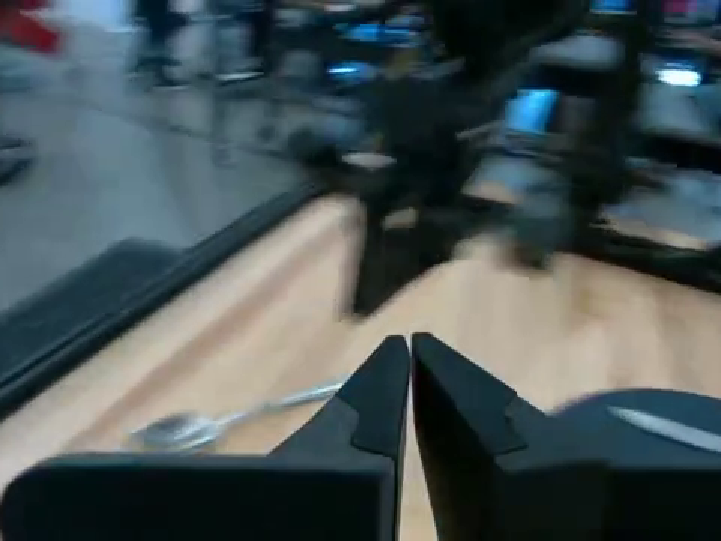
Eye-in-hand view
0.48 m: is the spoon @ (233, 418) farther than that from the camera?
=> no
